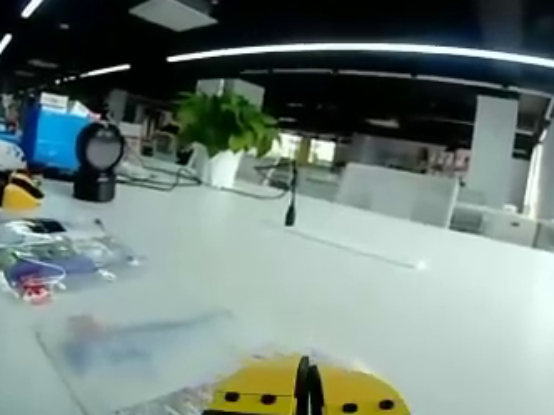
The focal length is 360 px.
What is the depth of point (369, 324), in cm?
28.0
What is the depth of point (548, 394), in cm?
17.5
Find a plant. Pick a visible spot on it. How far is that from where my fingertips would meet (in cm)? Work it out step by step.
Where the fingertips would meet: at (353, 333), depth ≈ 12.8 cm
Plant: at (224, 120), depth ≈ 102.9 cm
Ahead = object depth - fingertip depth = 102.9 - 12.8 = 90.1 cm
Right of the fingertips ≈ -31.1 cm
Down from the fingertips ≈ -26.4 cm
Distance = sqrt(ahead^2 + right^2 + down^2) = sqrt(90.1^2 + (-31.1)^2 + (-26.4)^2) = 98.9 cm
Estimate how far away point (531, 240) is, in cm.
247.9
